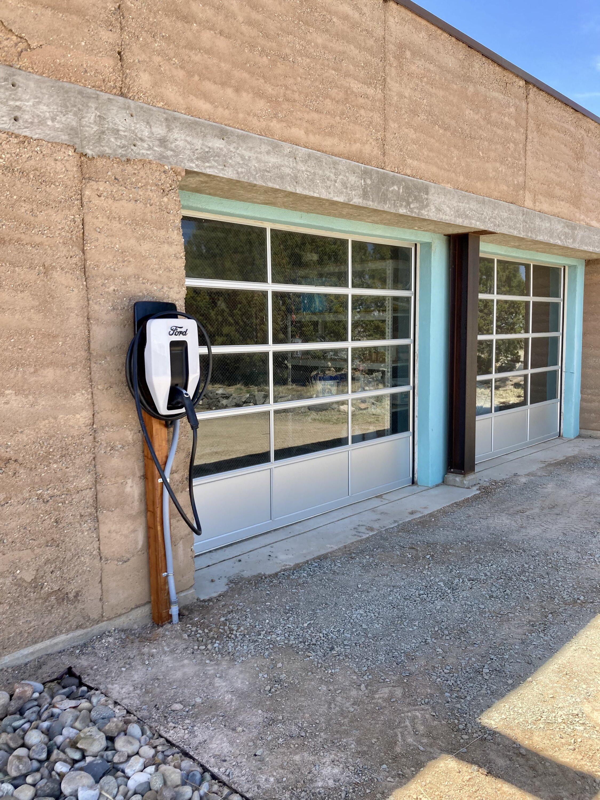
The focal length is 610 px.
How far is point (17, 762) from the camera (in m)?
2.365
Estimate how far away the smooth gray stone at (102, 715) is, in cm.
271.7
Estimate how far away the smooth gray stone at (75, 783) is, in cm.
230.3
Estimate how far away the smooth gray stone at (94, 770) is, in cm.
240.4
